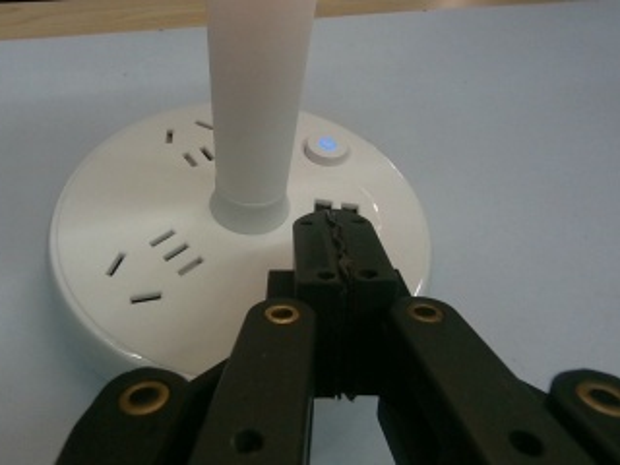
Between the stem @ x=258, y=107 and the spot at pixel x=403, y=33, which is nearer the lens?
the stem @ x=258, y=107

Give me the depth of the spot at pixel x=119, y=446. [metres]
0.048 m

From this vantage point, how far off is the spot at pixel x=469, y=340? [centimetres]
6.7 cm

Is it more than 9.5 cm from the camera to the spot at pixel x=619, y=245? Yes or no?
yes

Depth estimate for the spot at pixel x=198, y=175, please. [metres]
0.137 m

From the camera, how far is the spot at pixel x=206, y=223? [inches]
4.9 in

